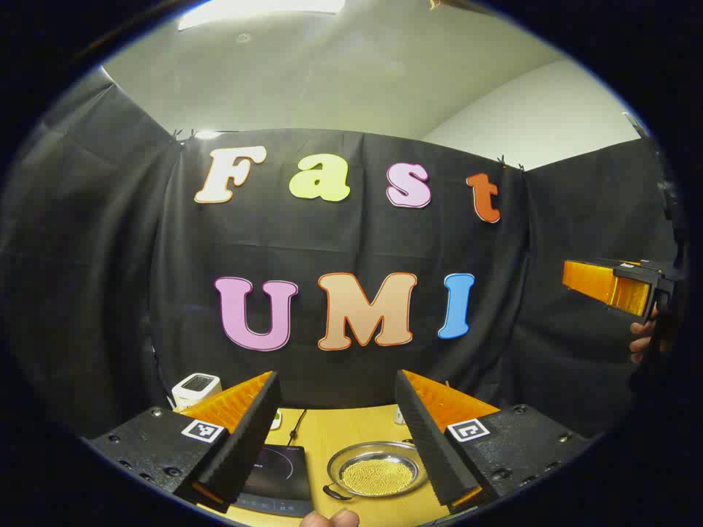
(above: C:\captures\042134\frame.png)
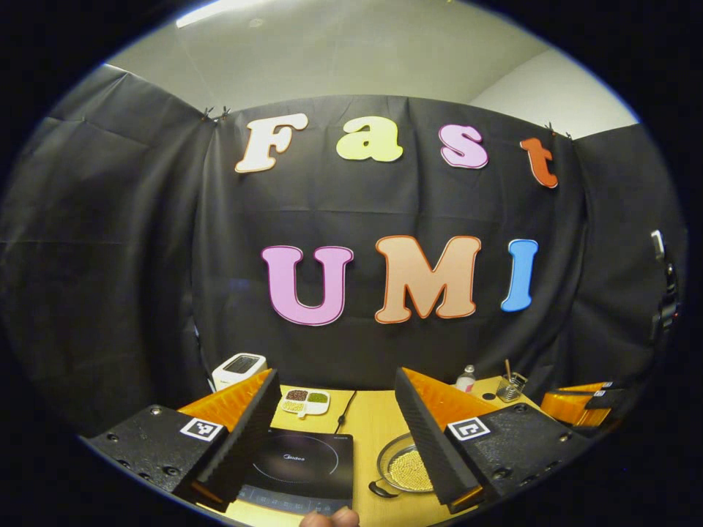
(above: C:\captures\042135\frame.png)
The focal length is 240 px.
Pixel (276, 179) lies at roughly 71.3 centimeters from the camera.
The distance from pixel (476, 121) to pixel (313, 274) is 89.0 centimeters.
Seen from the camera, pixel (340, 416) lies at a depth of 53.7 centimeters.
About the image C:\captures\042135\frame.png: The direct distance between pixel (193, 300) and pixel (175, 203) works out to 42.8 centimeters.
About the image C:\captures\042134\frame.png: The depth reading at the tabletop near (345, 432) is 57.3 centimeters.
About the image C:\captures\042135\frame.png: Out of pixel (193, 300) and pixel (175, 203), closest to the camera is pixel (175, 203).
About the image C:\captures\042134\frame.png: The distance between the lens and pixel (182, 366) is 66.3 centimeters.
